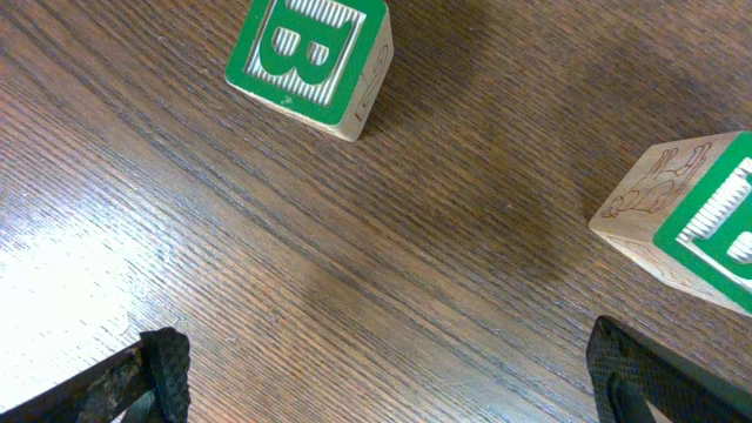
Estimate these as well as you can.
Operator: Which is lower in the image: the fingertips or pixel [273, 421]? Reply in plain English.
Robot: Pixel [273, 421] is lower in the image.
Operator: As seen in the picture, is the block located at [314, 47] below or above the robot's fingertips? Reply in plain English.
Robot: The block located at [314, 47] appears above the robot's fingertips in the picture.
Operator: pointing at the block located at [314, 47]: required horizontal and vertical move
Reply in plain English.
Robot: Roughly 0.013 m left and 0.068 m up.
